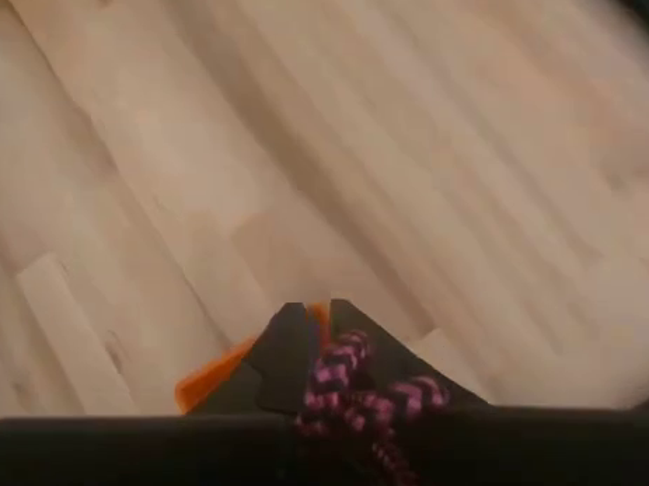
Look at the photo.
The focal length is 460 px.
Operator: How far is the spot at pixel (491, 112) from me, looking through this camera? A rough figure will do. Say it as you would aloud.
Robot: thirty-six centimetres
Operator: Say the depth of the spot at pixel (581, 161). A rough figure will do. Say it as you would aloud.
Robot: thirty-six centimetres
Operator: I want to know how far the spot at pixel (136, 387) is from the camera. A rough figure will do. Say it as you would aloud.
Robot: thirty-six centimetres
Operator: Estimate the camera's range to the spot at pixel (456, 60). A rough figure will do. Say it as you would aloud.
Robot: thirty-seven centimetres
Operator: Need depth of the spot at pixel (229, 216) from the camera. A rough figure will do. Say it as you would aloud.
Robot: thirty-seven centimetres
